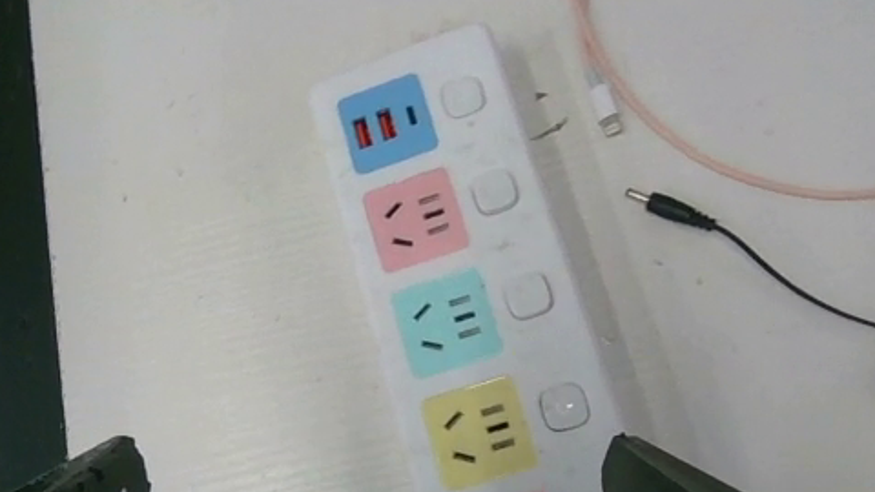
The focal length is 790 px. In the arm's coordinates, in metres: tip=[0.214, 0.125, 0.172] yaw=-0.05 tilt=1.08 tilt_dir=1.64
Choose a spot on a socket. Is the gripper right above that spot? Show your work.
Socket: at (442, 310)
Spot straight below the gripper: (460, 482)
Error right in the picture ≈ -0.006 m
Error up in the picture ≈ 0.061 m
Picture right, in the arm's axes = (cos(yaw), sin(yaw)) = (cos(-0.05), sin(-0.05)) = (0.999, -0.050)
Picture up, in the arm's axes = (-sin(yaw), cos(yaw)) = (0.050, 0.999)
Move = error right * picture right + error up * picture up = -0.006 * (0.999, -0.050) + 0.061 * (0.050, 0.999) = (-0.003, 0.061) m
Goal = tip + move = (0.214, 0.125) + (-0.003, 0.061) = (0.211, 0.186) m
Length of the move = sqrt((-0.003)^2 + 0.061^2) = 0.061 m
Lined up (within 0.02 m)? 0.061 >= 0.02, so no
